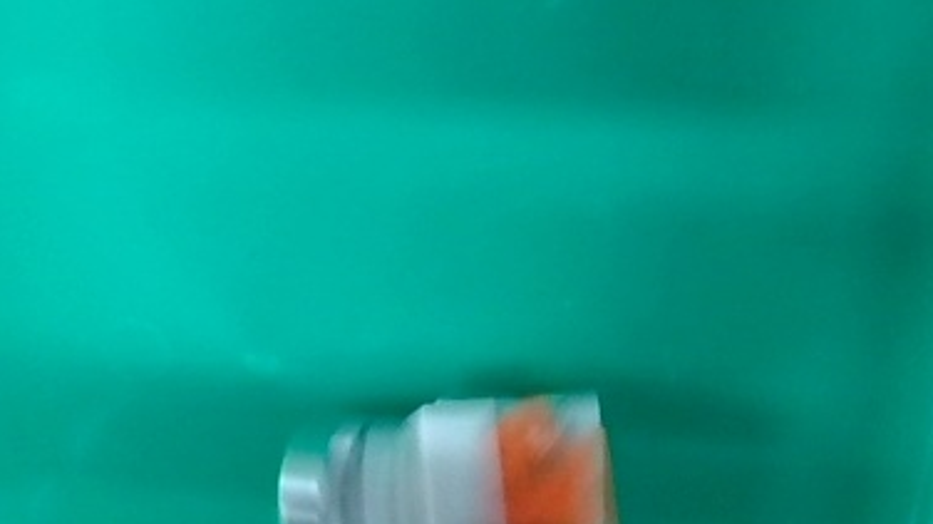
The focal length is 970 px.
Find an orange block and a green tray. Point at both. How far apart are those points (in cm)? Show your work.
Orange block: at (475, 497), depth ≈ 20.0 cm
Green tray: at (423, 53), depth ≈ 18.0 cm
Difference in the image plane ≈ 8.8 cm
Depth difference = 20.0 − 18.0 = 2.0 cm
Distance = √(difference in the image plane² + depth difference²) = √(8.8² + 2.0²) = 9.0 cm
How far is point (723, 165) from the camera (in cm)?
18.0
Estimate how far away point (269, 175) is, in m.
0.196
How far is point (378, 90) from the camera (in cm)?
18.4
